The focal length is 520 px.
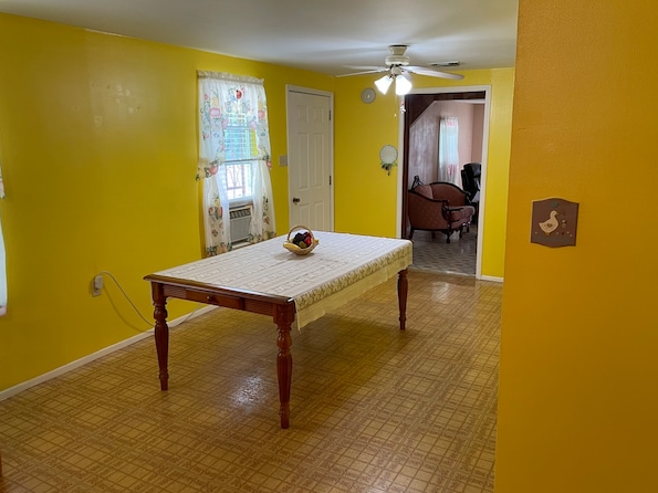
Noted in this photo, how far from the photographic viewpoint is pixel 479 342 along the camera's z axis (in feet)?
12.8

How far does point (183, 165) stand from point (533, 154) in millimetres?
3357

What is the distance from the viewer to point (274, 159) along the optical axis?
5.30 m

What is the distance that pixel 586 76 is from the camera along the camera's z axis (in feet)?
4.12

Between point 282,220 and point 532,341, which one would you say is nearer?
point 532,341

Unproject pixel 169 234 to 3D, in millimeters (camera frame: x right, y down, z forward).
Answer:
(-1273, -93, 4147)

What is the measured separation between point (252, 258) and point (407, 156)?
3.20 m

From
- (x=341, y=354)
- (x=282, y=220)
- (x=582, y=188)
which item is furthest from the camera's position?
(x=282, y=220)

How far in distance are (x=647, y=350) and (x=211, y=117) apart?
12.3 ft

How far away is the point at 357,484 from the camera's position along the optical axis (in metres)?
2.30

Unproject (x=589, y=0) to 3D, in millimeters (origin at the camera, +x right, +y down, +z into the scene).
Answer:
(610, -575, 1226)

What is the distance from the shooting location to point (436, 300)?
4929mm

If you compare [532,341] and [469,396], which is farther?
[469,396]

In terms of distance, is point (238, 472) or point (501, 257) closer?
point (238, 472)

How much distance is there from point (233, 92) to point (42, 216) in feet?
6.60

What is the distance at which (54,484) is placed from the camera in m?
2.31

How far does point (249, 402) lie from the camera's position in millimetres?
3029

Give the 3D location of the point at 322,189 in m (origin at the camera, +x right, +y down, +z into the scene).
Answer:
(-0.08, -0.69, 6.27)

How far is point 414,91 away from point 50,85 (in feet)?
12.4

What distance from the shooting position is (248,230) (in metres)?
4.91

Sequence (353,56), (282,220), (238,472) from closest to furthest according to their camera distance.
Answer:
1. (238,472)
2. (353,56)
3. (282,220)

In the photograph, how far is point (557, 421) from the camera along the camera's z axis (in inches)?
55.9

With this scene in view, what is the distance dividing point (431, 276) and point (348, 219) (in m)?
1.32
